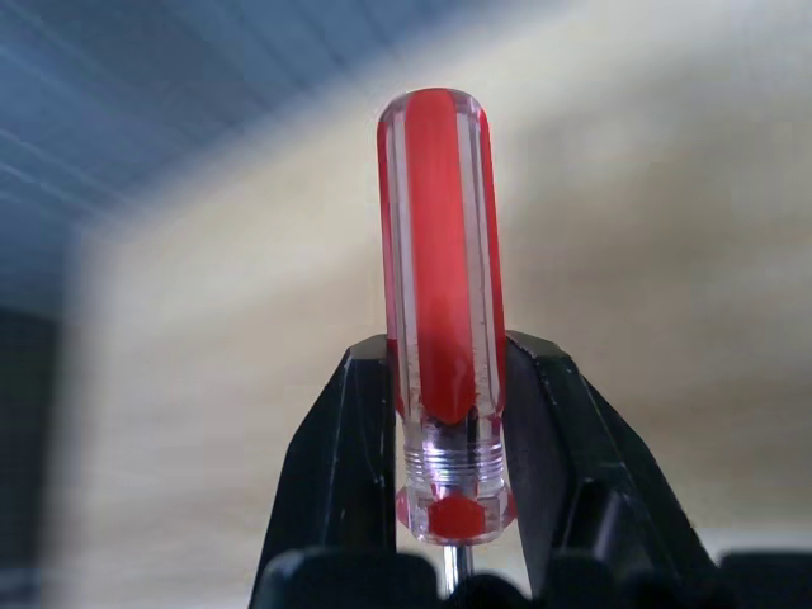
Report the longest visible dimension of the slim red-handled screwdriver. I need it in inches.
3.3 in
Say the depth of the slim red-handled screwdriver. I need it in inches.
3.6 in
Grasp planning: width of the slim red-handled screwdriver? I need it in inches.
0.9 in
